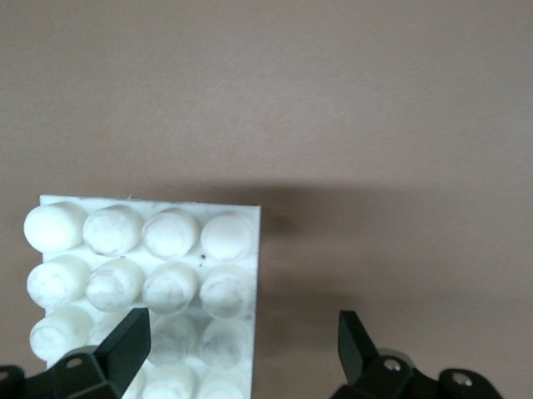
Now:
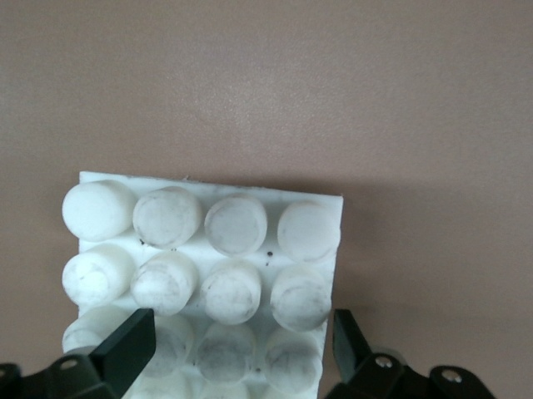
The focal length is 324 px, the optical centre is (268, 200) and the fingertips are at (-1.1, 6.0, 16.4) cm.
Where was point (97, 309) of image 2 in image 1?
[58, 309]
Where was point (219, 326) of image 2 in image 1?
[160, 318]
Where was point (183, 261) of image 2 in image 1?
[129, 266]
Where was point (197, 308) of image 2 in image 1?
[143, 305]
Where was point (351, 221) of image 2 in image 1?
[271, 225]
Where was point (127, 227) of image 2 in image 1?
[81, 240]
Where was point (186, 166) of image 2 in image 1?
[130, 187]
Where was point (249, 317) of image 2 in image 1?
[183, 309]
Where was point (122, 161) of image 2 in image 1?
[78, 185]
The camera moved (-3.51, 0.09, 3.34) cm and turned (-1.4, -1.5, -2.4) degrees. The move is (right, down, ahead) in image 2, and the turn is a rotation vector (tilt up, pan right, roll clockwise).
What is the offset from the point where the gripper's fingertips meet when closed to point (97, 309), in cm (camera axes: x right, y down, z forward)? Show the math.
In image 1: (58, 309)
Lens distortion: small
Corrected for the turn = (58, 309) rotated by (1.4, 1.5, 2.4) degrees = (67, 290)
Disparity in x = 67 − 97 = -30 px
Pixels from centre = 67 − 268 = -201 px
Depth = (focal length × move right − pixels from centre × move ahead) / disparity = (324 × (-3.51) − (-201) × 3.34) / (-30) = (-1137.24 − (-671.34)) / (-30) = -465.9 / (-30) = 15.5 cm
Right of the camera = (x − centre x) × depth / focal length = (97 − 268) × 15.5 / 324 = -8.2 cm
Down from the camera = (y − centre y) × depth / focal length = (309 − 200) × 15.5 / 324 = 5.2 cm
From the fingertips = (right, down, depth) − fingertips = (-8.2, 5.2, 15.5) − (-1.1, 6.0, 16.4) = (-7.1, -0.8, -0.9) cm
Between the fingers? no
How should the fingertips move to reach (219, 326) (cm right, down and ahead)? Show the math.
In image 1: (160, 318)
Lens distortion: small
Corrected for the turn = (160, 318) rotated by (1.4, 1.5, 2.4) degrees = (166, 304)
Disparity in x = 166 − 219 = -53 px
Pixels from centre = 166 − 268 = -102 px
Depth = (focal length × move right − pixels from centre × move ahead) / disparity = (324 × (-3.51) − (-102) × 3.34) / (-53) = (-1137.24 − (-340.68)) / (-53) = -796.56 / (-53) = 15.0 cm
Right of the camera = (x − centre x) × depth / focal length = (219 − 268) × 15.0 / 324 = -2.3 cm
Down from the camera = (y − centre y) × depth / focal length = (326 − 200) × 15.0 / 324 = 5.8 cm
From the fingertips = (right, down, depth) − fingertips = (-2.3, 5.8, 15.0) − (-1.1, 6.0, 16.4) = (-1.2, -0.2, -1.4) cm
Between the fingers? yes
